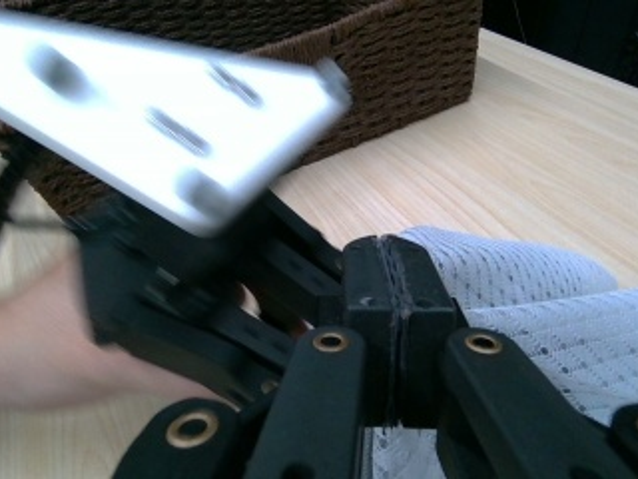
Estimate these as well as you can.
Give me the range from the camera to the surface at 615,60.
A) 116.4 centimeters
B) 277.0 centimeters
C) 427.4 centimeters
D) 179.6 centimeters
A
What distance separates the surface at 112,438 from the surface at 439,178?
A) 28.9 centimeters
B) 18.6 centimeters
A
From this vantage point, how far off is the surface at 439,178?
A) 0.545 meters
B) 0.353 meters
B
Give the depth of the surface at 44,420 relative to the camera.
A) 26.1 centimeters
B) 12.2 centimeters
A
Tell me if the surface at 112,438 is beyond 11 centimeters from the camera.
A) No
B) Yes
B
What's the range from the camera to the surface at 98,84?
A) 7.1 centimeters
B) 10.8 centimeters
B
